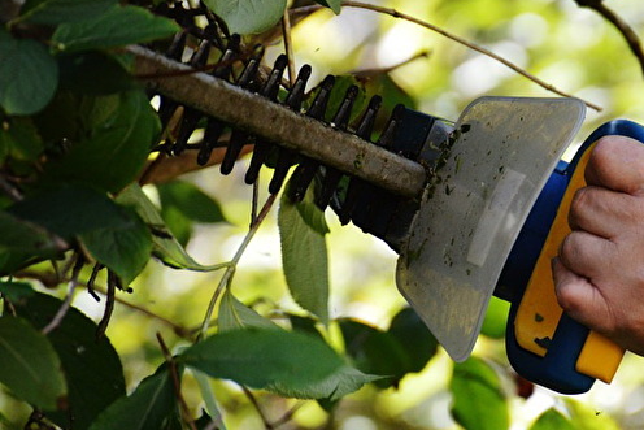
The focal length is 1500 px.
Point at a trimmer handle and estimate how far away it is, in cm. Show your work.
Location: (534, 283)
Endpoints: (536, 382), (599, 127)
Size in the image = sqrt((599 - 536)^2 + (382 - 127)^2) = 263 px
Real size: about 13.5 cm
Depth = focal length * real size / size in the image = 1500 * 13.5 / 263 = 77.0 cm
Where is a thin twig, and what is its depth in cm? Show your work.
Location: (462, 43)
Endpoints: (296, 9), (600, 108)
Size in the image = sqrt((600 - 296)^2 + (108 - 9)^2) = 320 px
Real size: about 18.4 cm
Depth = focal length * real size / size in the image = 1500 * 18.4 / 320 = 86.2 cm
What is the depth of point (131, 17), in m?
0.56
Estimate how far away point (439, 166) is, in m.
0.77
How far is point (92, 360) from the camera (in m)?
0.65
